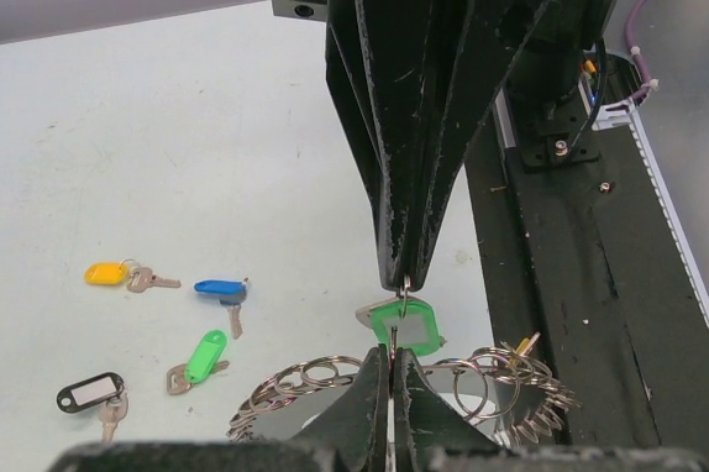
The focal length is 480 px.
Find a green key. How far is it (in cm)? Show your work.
Pixel: (210, 349)
Endpoints: (190, 382), (220, 331)
Span in the image = sqrt((220 - 190)^2 + (382 - 331)^2) = 59 px
Physical span: about 4.8 cm
Distance = focal length * physical span / span in the image = 480 * 4.8 / 59 = 39.1 cm
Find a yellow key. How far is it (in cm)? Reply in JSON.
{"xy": [109, 272], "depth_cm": 44.9}
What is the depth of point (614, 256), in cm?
40.0
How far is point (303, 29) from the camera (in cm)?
57.9
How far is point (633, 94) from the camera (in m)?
0.47
